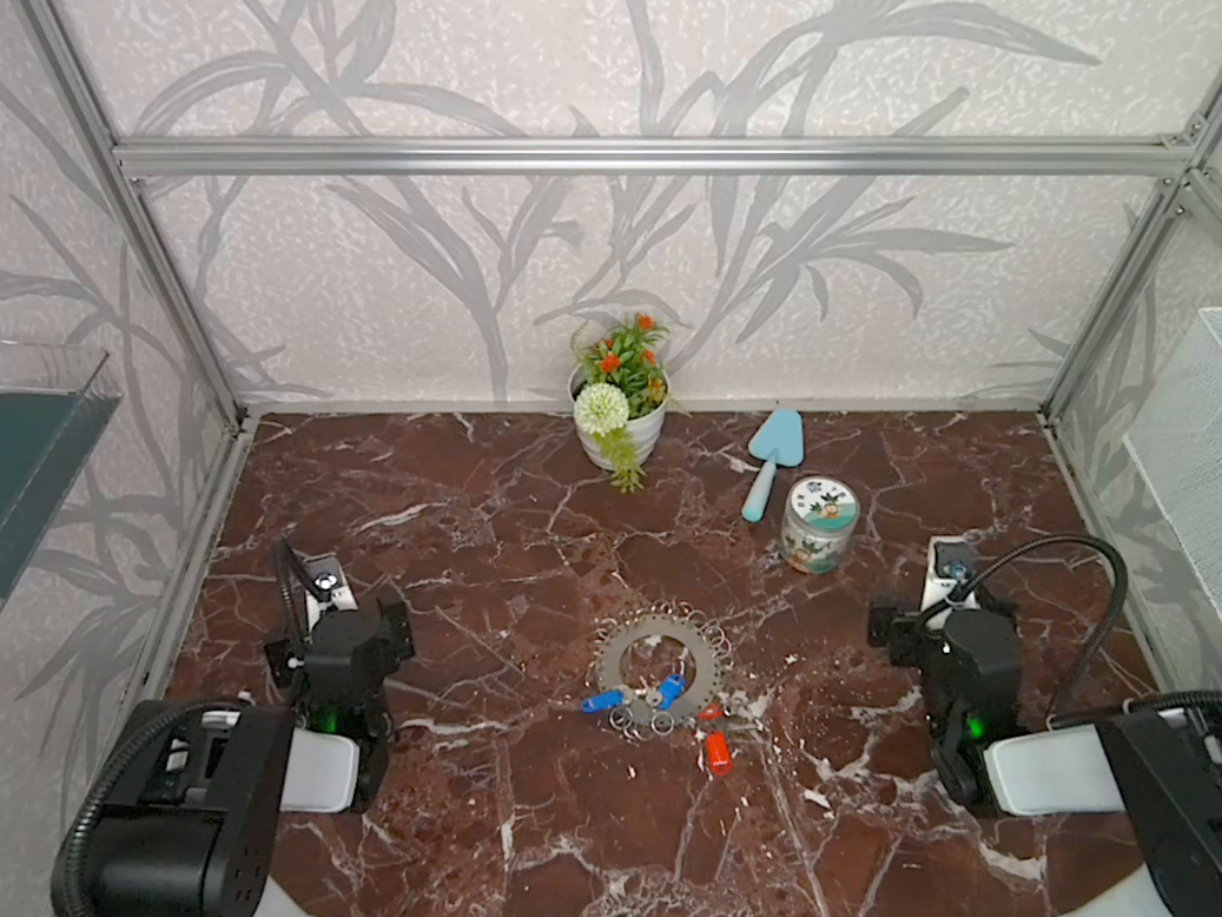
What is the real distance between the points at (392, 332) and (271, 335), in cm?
16.6
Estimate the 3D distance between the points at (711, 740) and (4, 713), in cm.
69.4
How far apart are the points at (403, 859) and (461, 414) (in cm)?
60.7
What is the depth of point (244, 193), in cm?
102.5
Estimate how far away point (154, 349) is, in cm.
109.9
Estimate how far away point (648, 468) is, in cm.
117.1
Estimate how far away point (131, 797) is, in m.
0.478
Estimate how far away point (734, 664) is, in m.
0.976
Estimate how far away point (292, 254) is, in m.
1.089
